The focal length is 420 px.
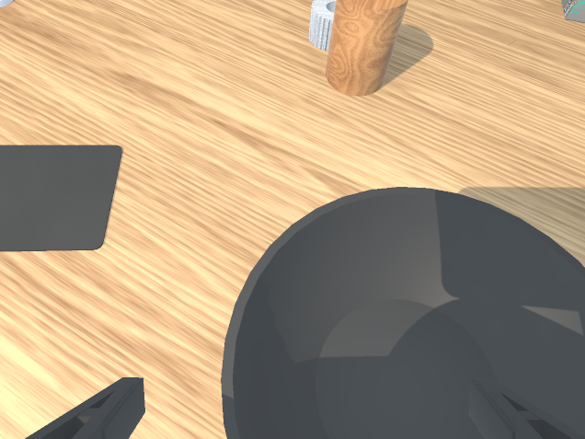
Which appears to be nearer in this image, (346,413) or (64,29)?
(346,413)

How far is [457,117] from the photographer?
21.7cm

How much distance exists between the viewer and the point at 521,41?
0.25 meters

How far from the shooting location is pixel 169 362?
0.15 meters

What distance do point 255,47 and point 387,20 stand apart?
8.2cm

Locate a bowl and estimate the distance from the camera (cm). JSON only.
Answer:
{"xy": [403, 322], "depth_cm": 15.4}

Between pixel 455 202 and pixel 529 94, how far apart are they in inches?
5.10

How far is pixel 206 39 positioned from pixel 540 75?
0.19 metres

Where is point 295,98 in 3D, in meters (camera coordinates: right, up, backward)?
(0.002, 0.063, -0.218)

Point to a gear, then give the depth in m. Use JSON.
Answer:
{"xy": [321, 22], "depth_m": 0.227}

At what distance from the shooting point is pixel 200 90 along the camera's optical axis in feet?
0.71

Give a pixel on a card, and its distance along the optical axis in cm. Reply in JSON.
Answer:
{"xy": [55, 196], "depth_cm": 17.8}

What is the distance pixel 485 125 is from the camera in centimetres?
21.5

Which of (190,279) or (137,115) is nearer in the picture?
(190,279)

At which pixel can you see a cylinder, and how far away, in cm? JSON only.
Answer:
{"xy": [362, 43], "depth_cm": 19.5}

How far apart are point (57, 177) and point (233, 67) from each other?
0.344ft

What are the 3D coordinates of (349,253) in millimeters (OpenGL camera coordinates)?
(21, -12, -151)

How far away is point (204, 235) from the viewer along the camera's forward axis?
0.567 feet

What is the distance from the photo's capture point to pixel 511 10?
27.1cm

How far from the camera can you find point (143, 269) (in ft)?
0.54
